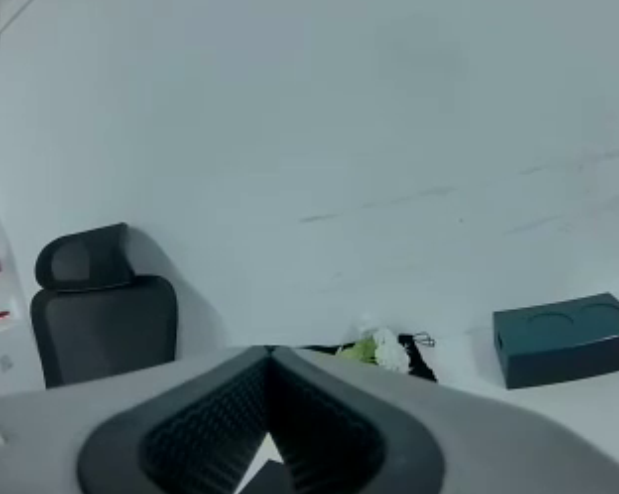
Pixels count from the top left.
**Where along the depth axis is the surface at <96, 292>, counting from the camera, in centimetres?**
around 68.5cm

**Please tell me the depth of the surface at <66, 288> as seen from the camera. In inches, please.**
around 27.6in

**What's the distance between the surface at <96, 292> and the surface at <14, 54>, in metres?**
around 1.088m

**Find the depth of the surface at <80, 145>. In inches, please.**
around 28.6in

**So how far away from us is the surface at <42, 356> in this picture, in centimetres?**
around 73.4cm

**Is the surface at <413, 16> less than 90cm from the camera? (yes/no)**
yes

